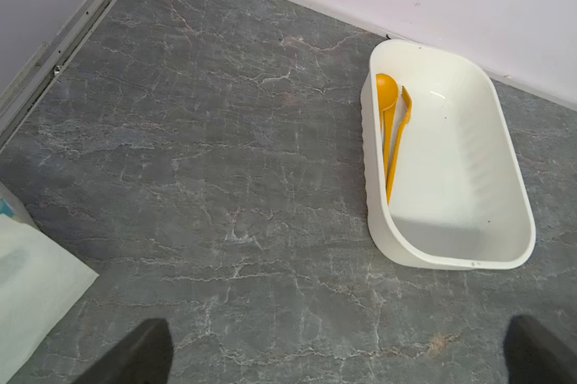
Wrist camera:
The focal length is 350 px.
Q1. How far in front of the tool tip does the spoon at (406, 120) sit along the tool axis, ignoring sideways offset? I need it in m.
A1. 0.330 m

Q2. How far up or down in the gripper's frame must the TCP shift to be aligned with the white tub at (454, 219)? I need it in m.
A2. down: 0.165 m

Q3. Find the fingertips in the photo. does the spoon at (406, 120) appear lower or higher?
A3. higher

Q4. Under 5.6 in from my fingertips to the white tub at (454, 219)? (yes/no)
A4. no

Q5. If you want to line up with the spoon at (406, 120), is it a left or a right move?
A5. right

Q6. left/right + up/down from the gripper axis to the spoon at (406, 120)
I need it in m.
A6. right: 0.096 m / down: 0.084 m

